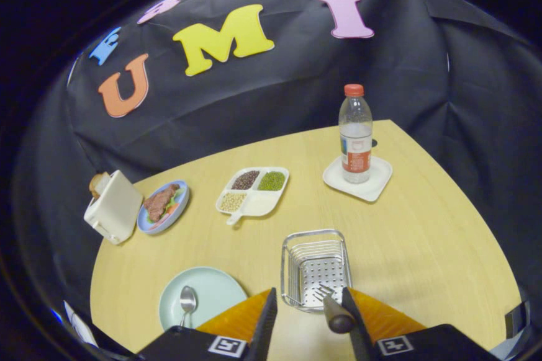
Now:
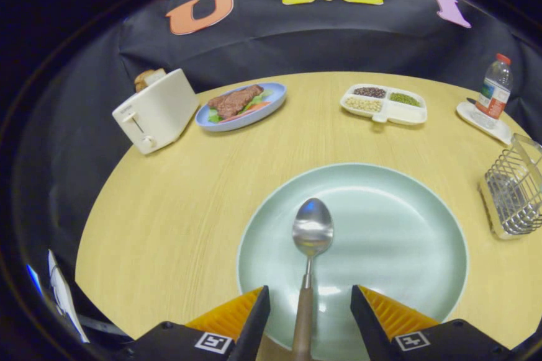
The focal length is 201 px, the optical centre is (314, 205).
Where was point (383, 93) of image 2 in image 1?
[254, 179]
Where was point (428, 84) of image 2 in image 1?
[323, 135]
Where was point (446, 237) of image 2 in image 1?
hidden
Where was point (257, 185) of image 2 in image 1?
[170, 277]
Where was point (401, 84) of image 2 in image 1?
[287, 150]
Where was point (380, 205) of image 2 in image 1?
[218, 292]
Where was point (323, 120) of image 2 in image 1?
[206, 221]
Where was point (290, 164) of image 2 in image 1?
[184, 263]
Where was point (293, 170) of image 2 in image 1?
[185, 268]
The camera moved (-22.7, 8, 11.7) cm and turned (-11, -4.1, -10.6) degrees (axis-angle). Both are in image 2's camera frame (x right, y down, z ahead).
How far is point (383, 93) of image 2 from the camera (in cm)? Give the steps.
Match in image 1: (254, 179)
Lens distortion: too large to triangulate
Depth by eye ≈ 33.6 cm
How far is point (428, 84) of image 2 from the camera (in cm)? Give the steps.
Match in image 1: (323, 135)
Lens distortion: too large to triangulate
Depth by eye ≈ 42.2 cm
